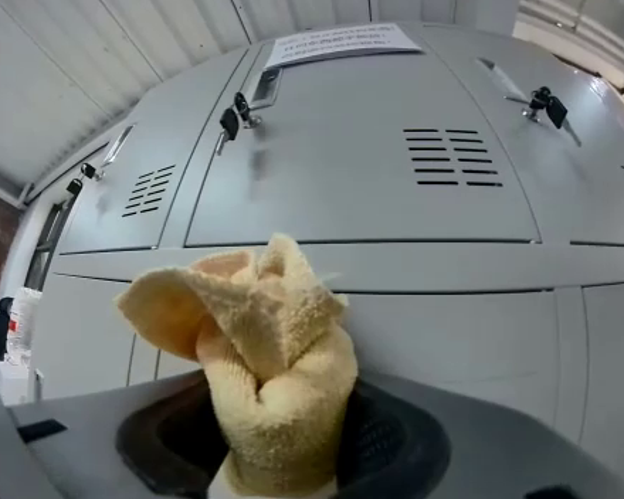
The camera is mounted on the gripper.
Camera-to-spot at (115,121) range? Give it in mm.
I'd say 1244 mm.
Tell me if the spot at (339,228) is nearer to the camera than 300 mm. Write 1 for yes and 0 for no.
1
Need depth of the spot at (312,379) from the camera. Give it in mm.
Looks like 64 mm.
Of the spot at (209,226) and the spot at (365,270), which lies nearer to the camera?
The spot at (365,270) is nearer the lens.
Could you estimate how far the spot at (355,175) is from the camera? Give it in mm.
It's 149 mm away.
Work out how far the spot at (243,221) is from the camera's viewpoint. Give it in mm.
150 mm from the camera.
Estimate the true distance between the spot at (115,121) and the spot at (312,379). Give it in mm.
~2350 mm
